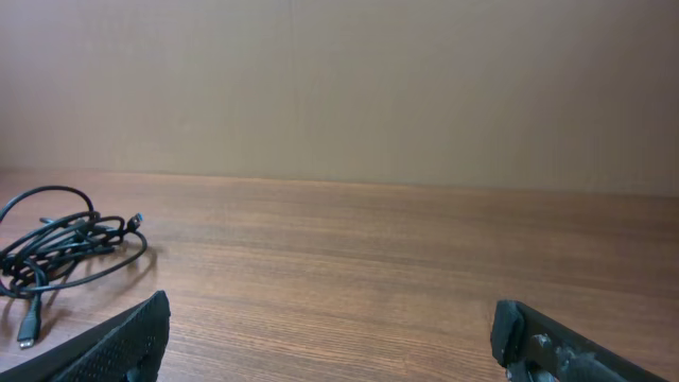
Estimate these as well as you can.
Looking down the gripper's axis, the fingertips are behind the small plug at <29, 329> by 0.169 m.
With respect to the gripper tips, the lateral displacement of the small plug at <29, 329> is 0.297 m to the left.
